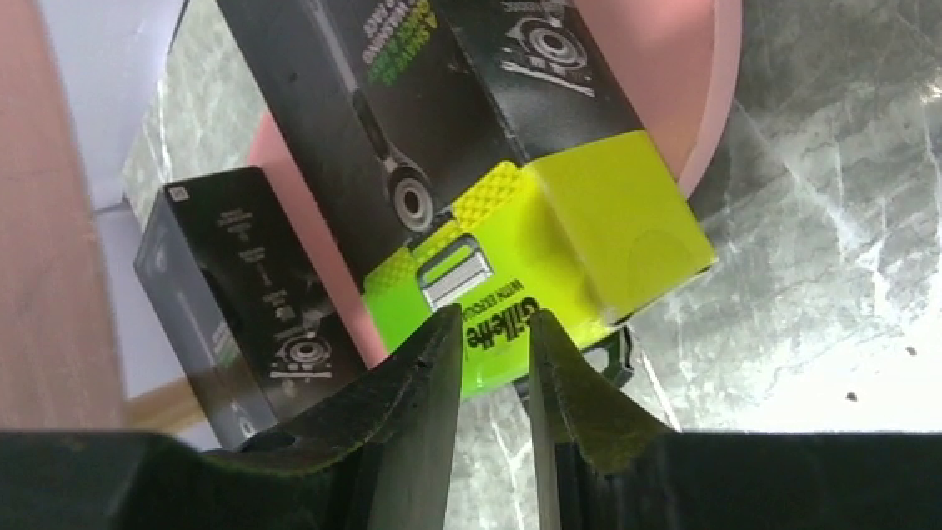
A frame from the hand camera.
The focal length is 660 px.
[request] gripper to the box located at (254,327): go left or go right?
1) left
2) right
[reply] 1) left
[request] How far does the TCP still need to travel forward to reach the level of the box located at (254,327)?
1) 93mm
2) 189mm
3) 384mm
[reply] 1) 93mm
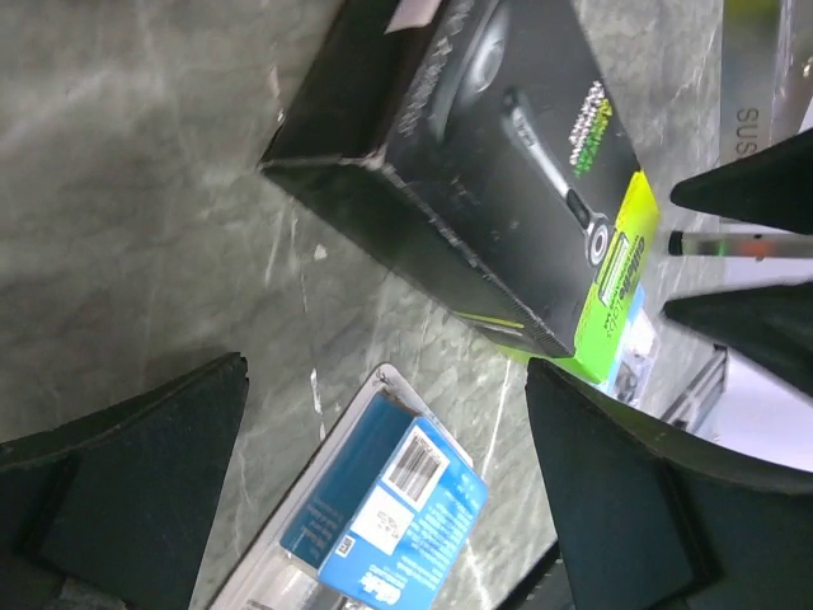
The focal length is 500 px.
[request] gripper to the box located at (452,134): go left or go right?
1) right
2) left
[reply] 1) right
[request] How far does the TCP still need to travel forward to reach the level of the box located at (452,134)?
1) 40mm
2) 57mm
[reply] 1) 40mm
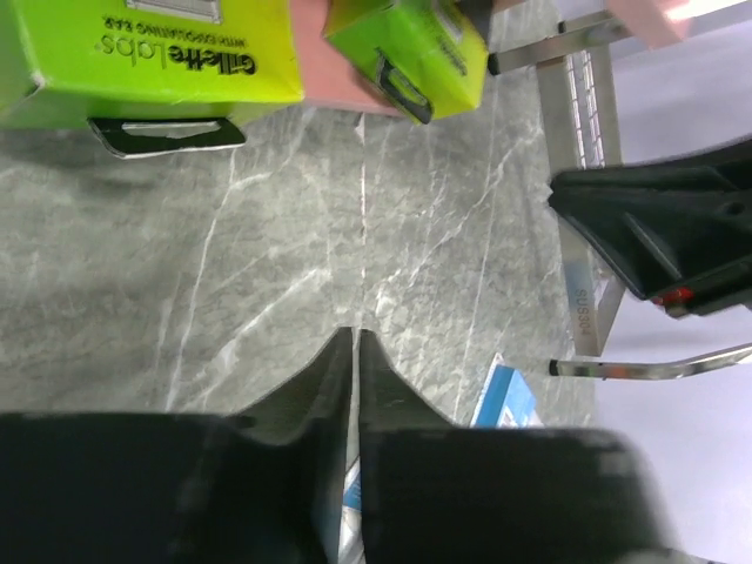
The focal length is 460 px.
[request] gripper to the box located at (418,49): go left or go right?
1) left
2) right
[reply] 2) right
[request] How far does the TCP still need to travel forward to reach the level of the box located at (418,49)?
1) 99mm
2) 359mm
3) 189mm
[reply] 3) 189mm
